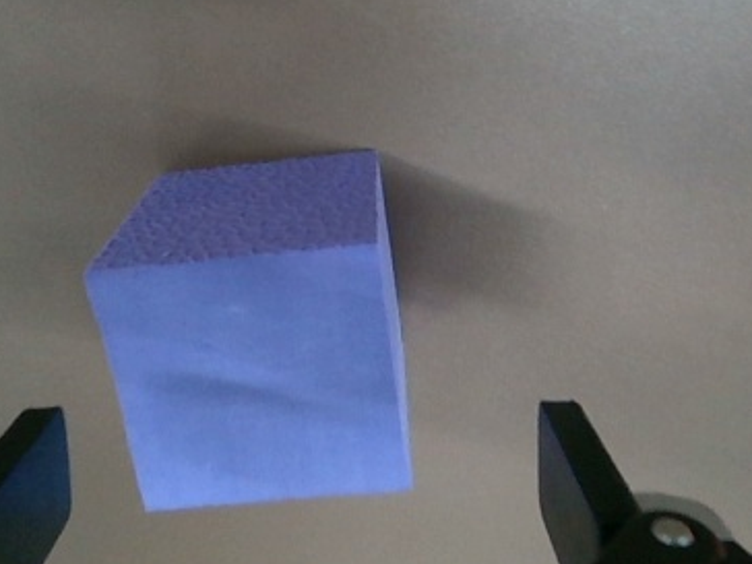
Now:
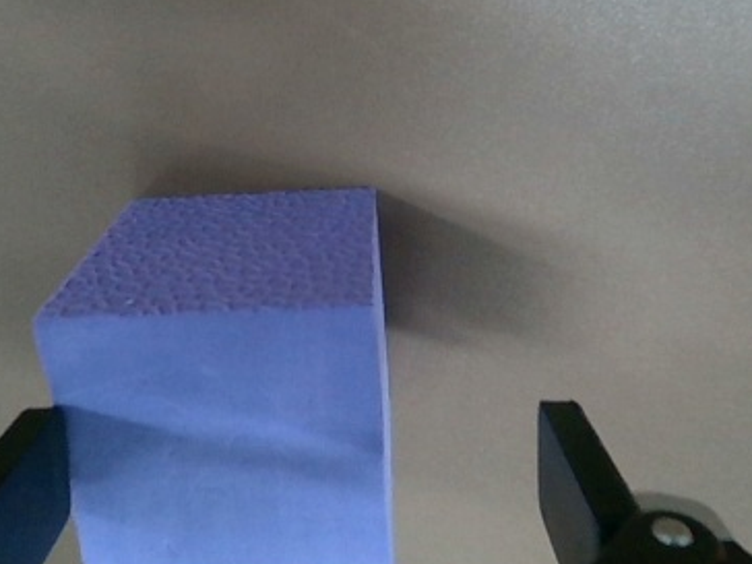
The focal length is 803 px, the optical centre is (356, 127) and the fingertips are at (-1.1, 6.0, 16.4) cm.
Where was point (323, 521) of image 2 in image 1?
[347, 438]
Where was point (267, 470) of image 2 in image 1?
[294, 396]
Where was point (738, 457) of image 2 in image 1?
[732, 390]
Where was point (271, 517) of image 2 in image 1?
[301, 438]
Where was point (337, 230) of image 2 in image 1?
[344, 185]
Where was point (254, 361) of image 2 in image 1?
[282, 301]
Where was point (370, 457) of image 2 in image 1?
[385, 382]
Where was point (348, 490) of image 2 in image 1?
[367, 410]
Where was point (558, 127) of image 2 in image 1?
[558, 94]
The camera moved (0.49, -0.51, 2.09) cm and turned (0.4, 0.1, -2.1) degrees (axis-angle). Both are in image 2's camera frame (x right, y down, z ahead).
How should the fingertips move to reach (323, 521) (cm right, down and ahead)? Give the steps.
Same point in image 1: (347, 438)
Lens distortion: small
With the camera's turn undone = (347, 438) rotated by (-0.4, -0.1, 2.1) degrees = (334, 444)
Parallax in y = 444 − 521 = -77 px
Pixels from centre = 444 − 127 = 317 px
Depth = (focal length × move down − pixels from centre × move ahead) ÷ parallax = (803 × (-0.51) − 317 × 2.09) ÷ (-77) = (-409.53 − 662.53) ÷ (-77) = -1072.06 ÷ (-77) = 13.9 cm
Right of the camera = (x − centre x) × depth ÷ focal length = (323 − 356) × 13.9 ÷ 803 = -0.6 cm
Down from the camera = (y − centre y) × depth ÷ focal length = (521 − 127) × 13.9 ÷ 803 = 6.8 cm
Offset = (right, down, depth) − fingertips = (-0.6, 6.8, 13.9) − (-1.1, 6.0, 16.4) = (0.5, 0.8, -2.5) cm
Would the fingertips close on that exact spot? maybe
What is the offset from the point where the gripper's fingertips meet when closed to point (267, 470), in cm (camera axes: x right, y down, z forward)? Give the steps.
Same point in image 1: (294, 396)
Lens distortion: small
With the camera's turn undone = (294, 396) rotated by (-0.4, -0.1, 2.1) degrees = (282, 400)
Parallax in y = 400 − 470 = -70 px
Pixels from centre = 400 − 127 = 273 px
Depth = (focal length × move down − pixels from centre × move ahead) ÷ parallax = (803 × (-0.51) − 273 × 2.09) ÷ (-70) = (-409.53 − 570.57) ÷ (-70) = -980.1 ÷ (-70) = 14.0 cm
Right of the camera = (x − centre x) × depth ÷ focal length = (267 − 356) × 14.0 ÷ 803 = -1.6 cm
Down from the camera = (y − centre y) × depth ÷ focal length = (470 − 127) × 14.0 ÷ 803 = 6.0 cm
Offset = (right, down, depth) − fingertips = (-1.6, 6.0, 14.0) − (-1.1, 6.0, 16.4) = (-0.5, 0.0, -2.4) cm
Would the fingertips close on that exact spot? yes
